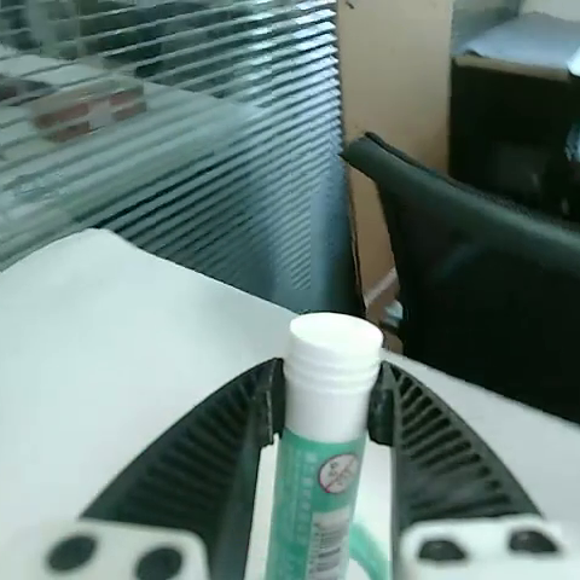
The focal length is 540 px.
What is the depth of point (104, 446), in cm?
42.2
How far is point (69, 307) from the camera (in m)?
0.540
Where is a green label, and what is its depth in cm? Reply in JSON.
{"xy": [318, 474], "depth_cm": 13.4}
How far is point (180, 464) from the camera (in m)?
0.094
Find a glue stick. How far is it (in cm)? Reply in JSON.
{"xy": [334, 349], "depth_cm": 12.4}
